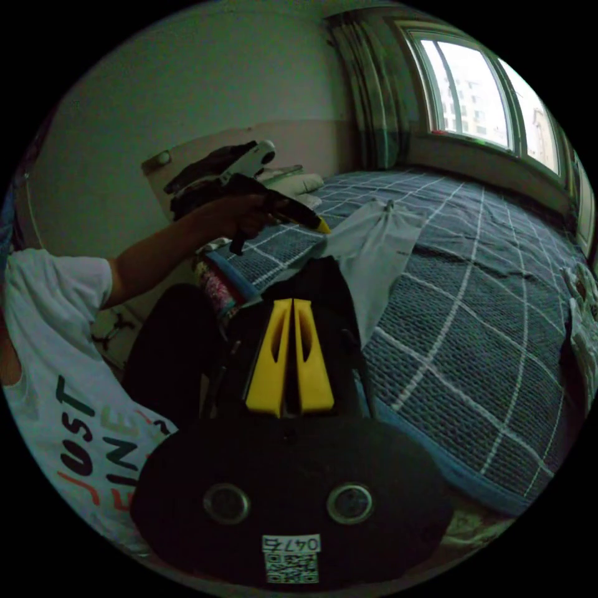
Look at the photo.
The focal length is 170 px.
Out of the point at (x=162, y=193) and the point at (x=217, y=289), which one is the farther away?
the point at (x=162, y=193)
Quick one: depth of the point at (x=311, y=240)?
61.9 cm
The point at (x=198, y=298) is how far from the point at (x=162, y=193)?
113.0 cm
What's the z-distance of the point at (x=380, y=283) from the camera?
40.8 cm
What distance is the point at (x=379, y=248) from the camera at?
49.8 cm
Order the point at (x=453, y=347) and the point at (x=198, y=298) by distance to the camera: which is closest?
the point at (x=453, y=347)
